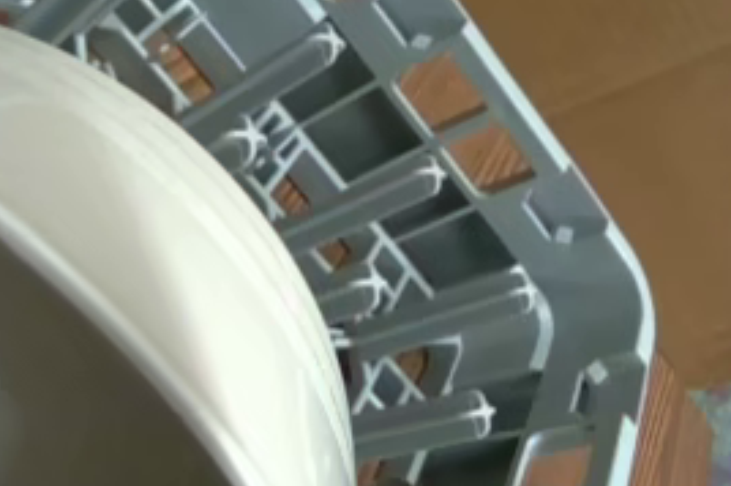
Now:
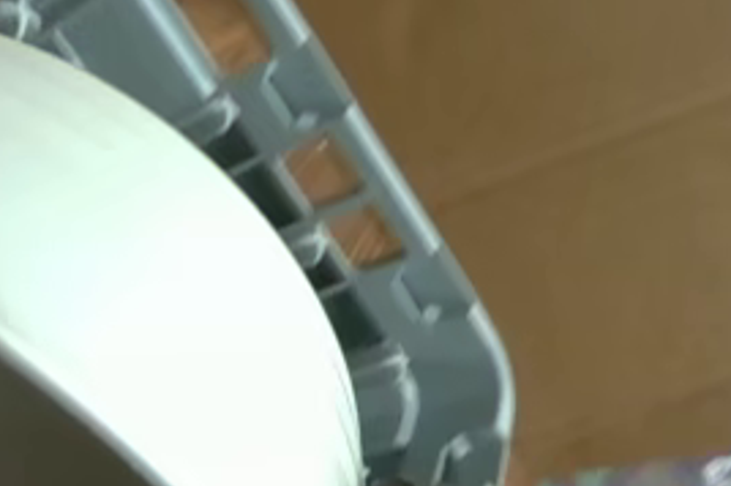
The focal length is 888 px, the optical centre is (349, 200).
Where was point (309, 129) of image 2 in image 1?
[425, 50]
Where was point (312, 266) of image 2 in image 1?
[432, 195]
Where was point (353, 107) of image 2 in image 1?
[468, 25]
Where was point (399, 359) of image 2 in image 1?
[527, 289]
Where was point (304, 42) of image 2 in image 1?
out of view
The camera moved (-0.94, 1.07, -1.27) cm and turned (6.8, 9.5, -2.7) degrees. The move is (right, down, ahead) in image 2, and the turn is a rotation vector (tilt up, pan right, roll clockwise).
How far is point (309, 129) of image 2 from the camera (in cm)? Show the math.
In image 1: (425, 50)
Lens distortion: small
Without the rotation = (425, 50) rotated by (-6.8, -9.5, 2.7) degrees = (282, 157)
Shift in y = 157 - 129 = 28 px
Pixels from centre = 157 - 200 = -43 px
Depth = (focal length * move down - pixels from centre * move ahead) / shift = (888 * 1.07 - (-43) * (-1.27)) / 28 = (950.16 - 54.61) / 28 = 895.55 / 28 = 32.0 cm
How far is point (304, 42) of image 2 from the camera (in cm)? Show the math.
In image 1: out of view, so can't triangulate
Depth ≈ 31.6 cm
